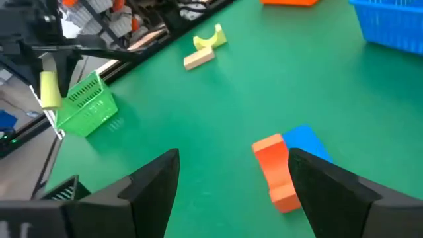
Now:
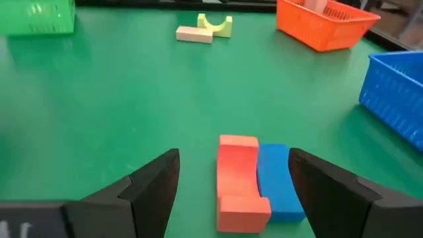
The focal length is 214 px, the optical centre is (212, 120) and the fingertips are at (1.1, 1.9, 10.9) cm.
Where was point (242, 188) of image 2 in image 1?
[285, 177]
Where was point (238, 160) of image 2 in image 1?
[273, 158]
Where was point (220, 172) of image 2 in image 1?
[265, 171]
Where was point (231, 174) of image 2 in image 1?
[274, 168]
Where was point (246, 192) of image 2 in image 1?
[288, 180]
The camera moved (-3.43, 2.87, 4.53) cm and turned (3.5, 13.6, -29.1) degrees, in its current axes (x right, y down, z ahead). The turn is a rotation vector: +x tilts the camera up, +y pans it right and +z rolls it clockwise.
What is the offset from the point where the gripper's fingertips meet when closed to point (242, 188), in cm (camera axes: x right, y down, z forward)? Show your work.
Same point in image 1: (285, 177)
Lens distortion: small
Corrected for the turn = (285, 177) rotated by (-3.5, -13.6, 29.1) degrees = (196, 204)
Disparity in x = 196 - 242 = -46 px
Pixels from centre = 196 - 212 = -16 px
Depth = (focal length × move right - pixels from centre × move ahead) / disparity = (214 × (-3.43) - (-16) × 4.53) / (-46) = (-734.02 - (-72.48)) / (-46) = -661.54 / (-46) = 14.4 cm
Right of the camera = (x - centre x) × depth / focal length = (242 - 212) × 14.4 / 214 = 2.0 cm
Down from the camera = (y - centre y) × depth / focal length = (188 - 120) × 14.4 / 214 = 4.6 cm
Offset = (right, down, depth) - fingertips = (2.0, 4.6, 14.4) - (1.1, 1.9, 10.9) = (0.9, 2.7, 3.5) cm
Between the fingers? no
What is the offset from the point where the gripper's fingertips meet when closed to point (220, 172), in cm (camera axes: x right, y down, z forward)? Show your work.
Same point in image 1: (265, 171)
Lens distortion: small
Corrected for the turn = (265, 171) rotated by (-3.5, -13.6, 29.1) degrees = (181, 191)
Disparity in x = 181 - 220 = -39 px
Pixels from centre = 181 - 212 = -31 px
Depth = (focal length × move right - pixels from centre × move ahead) / disparity = (214 × (-3.43) - (-31) × 4.53) / (-39) = (-734.02 - (-140.43)) / (-39) = -593.59 / (-39) = 15.2 cm
Right of the camera = (x - centre x) × depth / focal length = (220 - 212) × 15.2 / 214 = 0.6 cm
Down from the camera = (y - centre y) × depth / focal length = (172 - 120) × 15.2 / 214 = 3.7 cm
Offset = (right, down, depth) - fingertips = (0.6, 3.7, 15.2) - (1.1, 1.9, 10.9) = (-0.5, 1.8, 4.3) cm
Between the fingers? no
